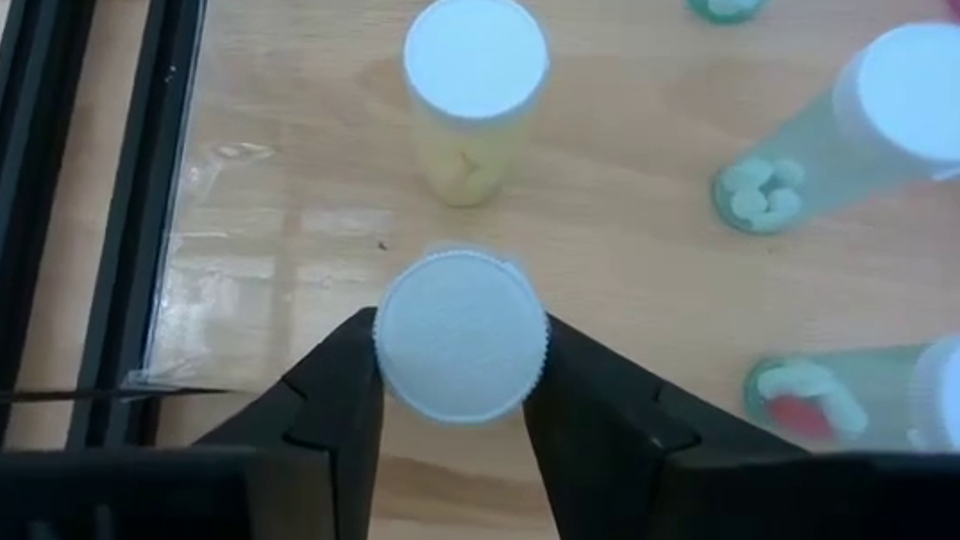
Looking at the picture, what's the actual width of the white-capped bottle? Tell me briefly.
About 2.7 centimeters across.
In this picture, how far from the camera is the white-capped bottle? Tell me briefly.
About 8.9 centimeters.
